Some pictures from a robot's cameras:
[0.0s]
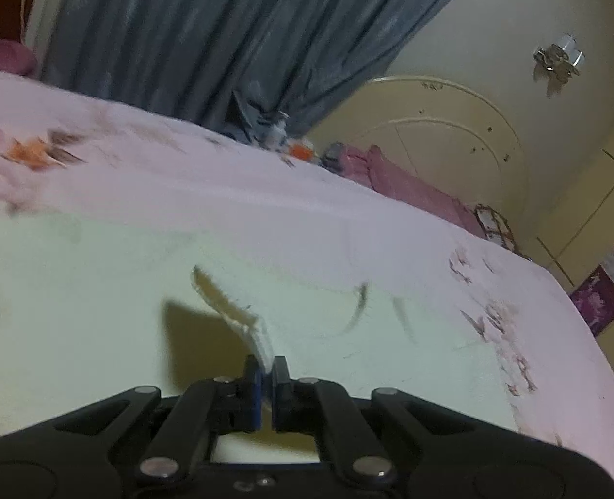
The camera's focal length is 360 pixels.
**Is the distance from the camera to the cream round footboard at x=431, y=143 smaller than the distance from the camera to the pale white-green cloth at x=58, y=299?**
no

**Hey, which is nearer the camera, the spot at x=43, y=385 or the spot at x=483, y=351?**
the spot at x=43, y=385

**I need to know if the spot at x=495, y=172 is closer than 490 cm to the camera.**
yes

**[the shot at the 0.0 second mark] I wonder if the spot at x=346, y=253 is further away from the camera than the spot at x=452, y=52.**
no

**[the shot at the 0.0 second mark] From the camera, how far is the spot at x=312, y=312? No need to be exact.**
27 cm

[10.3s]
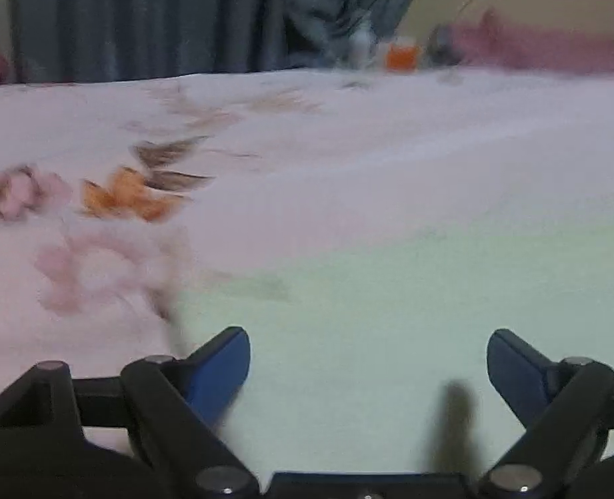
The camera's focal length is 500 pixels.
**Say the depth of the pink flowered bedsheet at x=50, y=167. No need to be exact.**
23 cm

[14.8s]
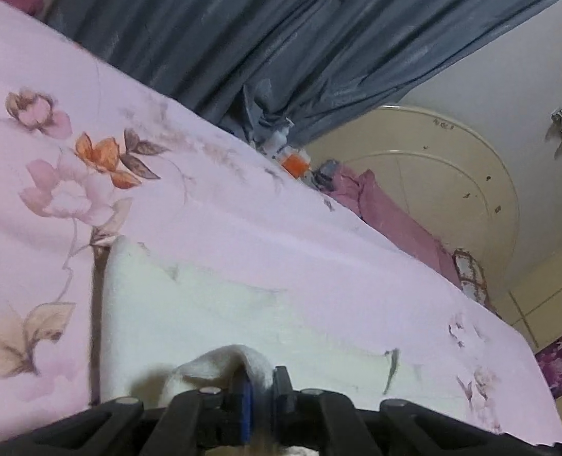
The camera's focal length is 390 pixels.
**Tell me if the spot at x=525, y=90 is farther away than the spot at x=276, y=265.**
yes

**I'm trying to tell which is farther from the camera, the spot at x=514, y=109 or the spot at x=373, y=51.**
the spot at x=514, y=109

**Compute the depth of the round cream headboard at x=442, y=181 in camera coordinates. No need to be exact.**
184 cm

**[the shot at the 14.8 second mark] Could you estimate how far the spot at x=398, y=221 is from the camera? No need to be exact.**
177 cm

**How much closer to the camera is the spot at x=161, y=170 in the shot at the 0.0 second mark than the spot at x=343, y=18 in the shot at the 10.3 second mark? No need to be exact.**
106 cm

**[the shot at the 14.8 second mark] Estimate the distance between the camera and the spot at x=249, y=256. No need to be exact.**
28 cm

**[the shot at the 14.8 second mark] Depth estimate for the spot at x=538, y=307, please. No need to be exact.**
234 cm

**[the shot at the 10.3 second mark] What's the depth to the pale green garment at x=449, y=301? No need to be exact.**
20 cm

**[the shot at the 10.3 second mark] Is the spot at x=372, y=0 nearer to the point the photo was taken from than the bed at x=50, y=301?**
no

